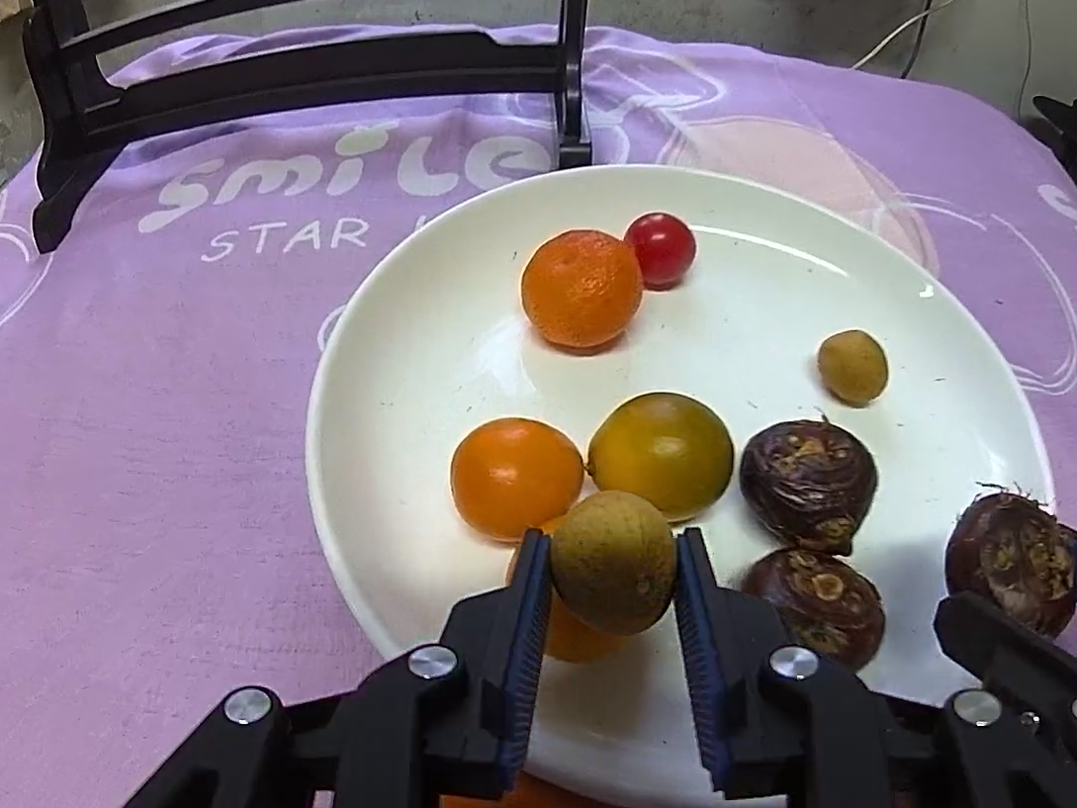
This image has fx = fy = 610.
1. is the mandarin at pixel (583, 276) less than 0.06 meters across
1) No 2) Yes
2) Yes
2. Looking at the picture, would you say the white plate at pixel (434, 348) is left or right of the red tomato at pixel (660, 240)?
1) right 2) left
2) left
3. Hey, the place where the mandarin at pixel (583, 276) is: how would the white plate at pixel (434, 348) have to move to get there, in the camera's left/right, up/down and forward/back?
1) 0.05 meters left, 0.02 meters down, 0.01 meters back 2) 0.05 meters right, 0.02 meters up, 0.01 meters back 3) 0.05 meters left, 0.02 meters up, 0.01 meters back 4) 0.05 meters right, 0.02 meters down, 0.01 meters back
2) 0.05 meters right, 0.02 meters up, 0.01 meters back
